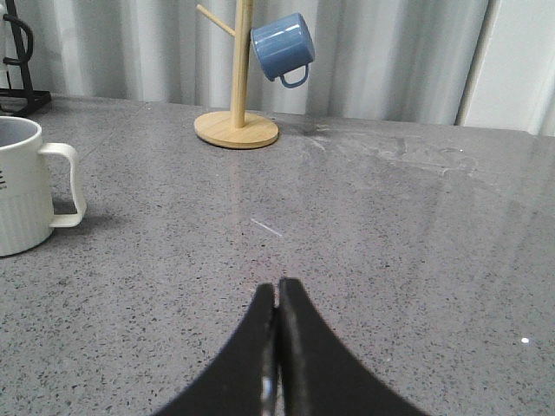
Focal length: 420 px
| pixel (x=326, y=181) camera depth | 20.3 inches. |
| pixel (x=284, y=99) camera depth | 30.1 inches. |
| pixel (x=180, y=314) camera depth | 12.0 inches. |
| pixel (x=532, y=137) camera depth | 28.4 inches. |
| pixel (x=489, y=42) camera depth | 27.0 inches. |
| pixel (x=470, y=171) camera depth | 22.6 inches. |
